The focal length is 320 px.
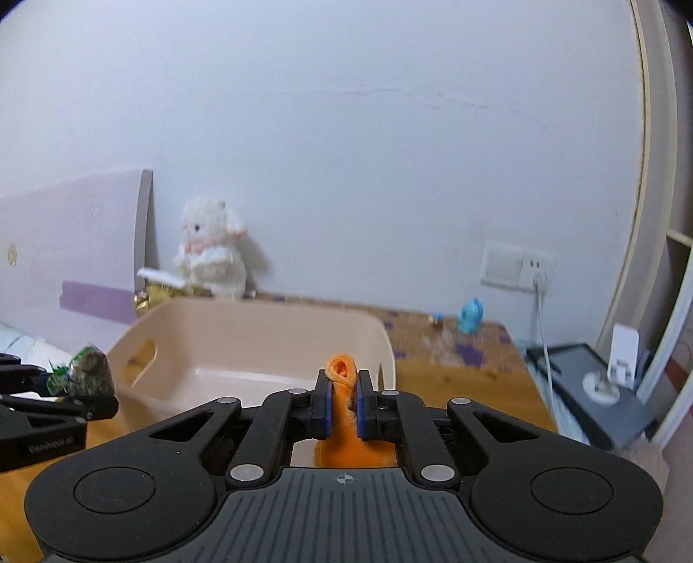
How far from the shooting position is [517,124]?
49.9 cm

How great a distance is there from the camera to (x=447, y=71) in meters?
0.479

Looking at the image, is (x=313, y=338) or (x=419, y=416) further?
(x=313, y=338)

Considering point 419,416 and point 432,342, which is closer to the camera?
point 419,416

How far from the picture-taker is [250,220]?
2.147 ft

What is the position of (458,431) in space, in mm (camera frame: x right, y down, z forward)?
(31, 35, 80)

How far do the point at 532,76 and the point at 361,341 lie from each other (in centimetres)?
62.0

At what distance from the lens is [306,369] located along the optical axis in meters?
0.427

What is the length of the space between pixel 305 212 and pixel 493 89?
1.515 ft

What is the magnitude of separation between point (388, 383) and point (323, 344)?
143mm

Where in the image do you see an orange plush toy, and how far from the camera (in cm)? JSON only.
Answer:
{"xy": [341, 376], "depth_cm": 12.9}

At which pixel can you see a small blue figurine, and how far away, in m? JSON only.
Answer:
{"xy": [470, 314], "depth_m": 0.592}

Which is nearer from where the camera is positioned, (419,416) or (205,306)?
(419,416)

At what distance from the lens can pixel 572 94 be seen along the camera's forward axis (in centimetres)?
44.0

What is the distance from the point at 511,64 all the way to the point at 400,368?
2.058 feet

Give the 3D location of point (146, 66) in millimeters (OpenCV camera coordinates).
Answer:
(-478, -576, 516)

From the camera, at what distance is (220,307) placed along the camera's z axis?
1.310ft

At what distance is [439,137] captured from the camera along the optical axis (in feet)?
1.768

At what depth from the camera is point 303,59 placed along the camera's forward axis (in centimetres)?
50.2
